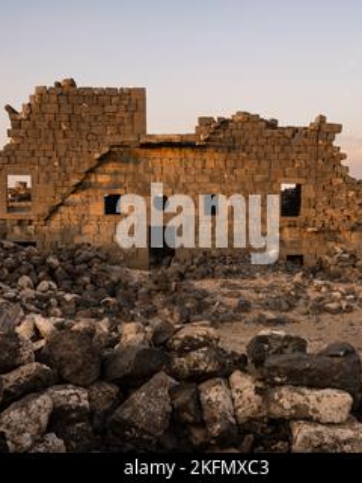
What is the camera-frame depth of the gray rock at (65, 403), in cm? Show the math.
Opposite edges: (46, 393), (88, 393)
Actual size across the line of sight: about 35.3 cm
Apparent size = 88 - 46 = 42 px
Focal length: about 600 px
Distance from the camera = focal length * actual size / apparent size = 600 * 35.3 / 42 = 504.3 cm
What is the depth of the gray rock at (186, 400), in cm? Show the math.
Opposite edges: (182, 382), (189, 424)
Actual size across the line of sight: about 35.9 cm
Apparent size = sqrt((189 - 182)^2 + (424 - 382)^2) = 43 px
Distance from the camera = focal length * actual size / apparent size = 600 * 35.9 / 43 = 500.9 cm
